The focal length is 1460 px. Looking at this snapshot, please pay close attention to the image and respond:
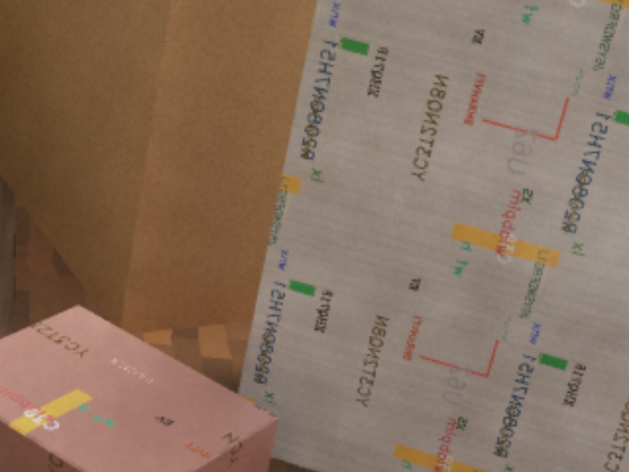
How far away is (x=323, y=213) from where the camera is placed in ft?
1.488

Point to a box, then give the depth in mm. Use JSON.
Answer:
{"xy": [97, 435], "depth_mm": 437}

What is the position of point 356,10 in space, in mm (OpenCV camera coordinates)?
(12, -65, 426)

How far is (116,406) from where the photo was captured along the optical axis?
0.453 m

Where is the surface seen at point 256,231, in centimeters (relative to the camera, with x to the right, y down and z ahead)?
(-2.2, -0.2, 55.5)

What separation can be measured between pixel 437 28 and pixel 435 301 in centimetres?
8.7

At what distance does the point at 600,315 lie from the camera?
44.4 centimetres

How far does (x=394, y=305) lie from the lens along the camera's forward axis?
0.460 metres

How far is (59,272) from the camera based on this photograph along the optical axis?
580mm

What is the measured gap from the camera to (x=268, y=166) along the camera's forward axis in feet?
1.781

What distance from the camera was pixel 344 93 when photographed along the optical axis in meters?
0.437

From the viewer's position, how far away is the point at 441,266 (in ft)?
1.479
